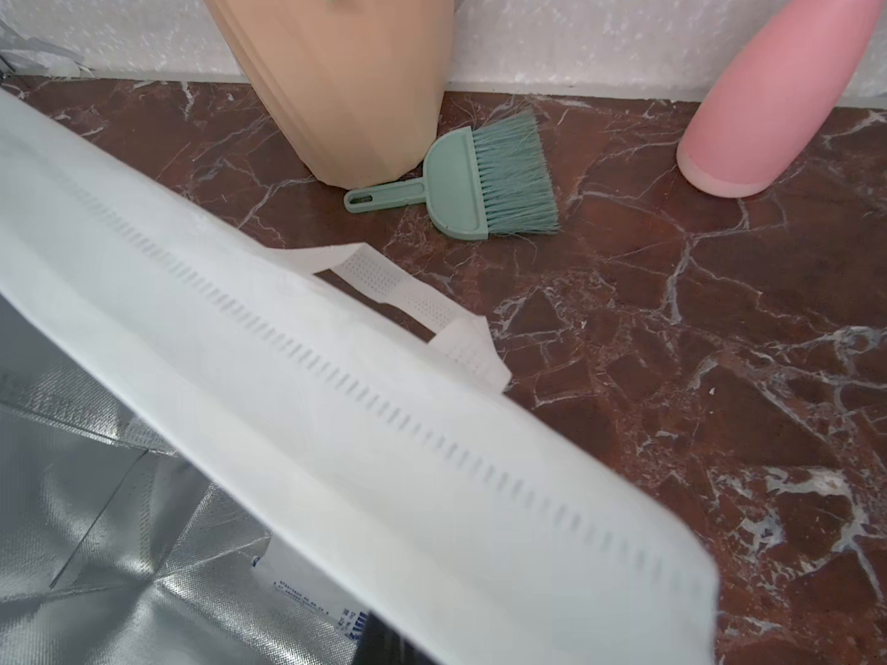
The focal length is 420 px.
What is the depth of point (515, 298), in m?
0.362
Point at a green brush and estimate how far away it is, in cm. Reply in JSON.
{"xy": [485, 189], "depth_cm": 39.2}
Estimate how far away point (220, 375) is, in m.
0.082
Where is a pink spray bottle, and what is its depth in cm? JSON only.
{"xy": [765, 109], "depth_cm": 30.6}
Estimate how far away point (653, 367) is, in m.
0.328
